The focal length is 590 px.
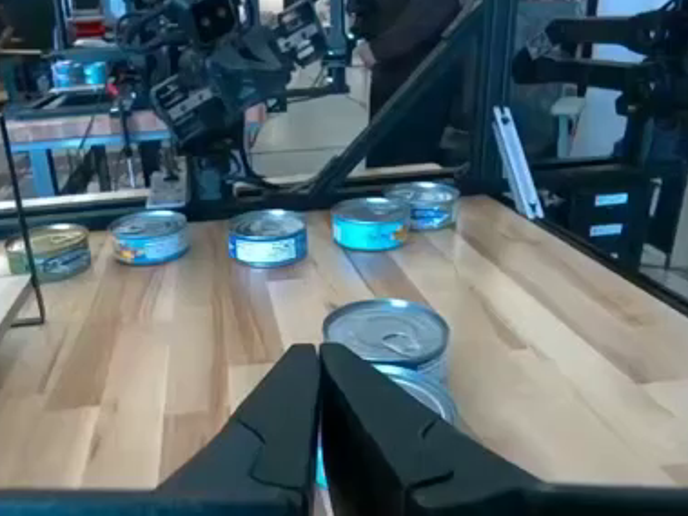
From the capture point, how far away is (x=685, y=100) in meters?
0.821

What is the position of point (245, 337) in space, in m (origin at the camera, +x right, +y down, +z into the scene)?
(-0.080, 0.064, 0.468)

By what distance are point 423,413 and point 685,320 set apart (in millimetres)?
484

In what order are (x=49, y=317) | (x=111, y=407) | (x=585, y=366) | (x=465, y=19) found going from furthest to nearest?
(x=465, y=19)
(x=49, y=317)
(x=585, y=366)
(x=111, y=407)

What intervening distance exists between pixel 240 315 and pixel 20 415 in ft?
0.635

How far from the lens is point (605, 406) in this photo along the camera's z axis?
1.275ft

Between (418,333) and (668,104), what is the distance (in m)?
0.621

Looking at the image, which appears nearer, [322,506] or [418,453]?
[418,453]

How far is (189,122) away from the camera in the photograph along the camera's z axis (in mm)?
571

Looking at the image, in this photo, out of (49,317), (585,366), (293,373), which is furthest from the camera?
(49,317)

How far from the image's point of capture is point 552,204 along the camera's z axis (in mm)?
853

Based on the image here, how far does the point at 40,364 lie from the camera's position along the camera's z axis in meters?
0.430

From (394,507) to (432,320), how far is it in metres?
0.344

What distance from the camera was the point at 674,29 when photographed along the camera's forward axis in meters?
0.771

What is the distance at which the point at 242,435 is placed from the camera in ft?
0.223

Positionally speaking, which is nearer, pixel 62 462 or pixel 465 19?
pixel 62 462

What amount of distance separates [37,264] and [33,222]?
174mm

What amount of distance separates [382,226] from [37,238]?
371 mm

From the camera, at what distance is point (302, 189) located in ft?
2.536

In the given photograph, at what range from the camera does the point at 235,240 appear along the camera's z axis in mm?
604

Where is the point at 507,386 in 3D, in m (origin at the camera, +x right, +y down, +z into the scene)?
(0.107, 0.086, 0.408)

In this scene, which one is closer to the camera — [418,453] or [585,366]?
[418,453]

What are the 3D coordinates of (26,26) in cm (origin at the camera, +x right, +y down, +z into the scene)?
(-208.0, -152.1, 363.4)
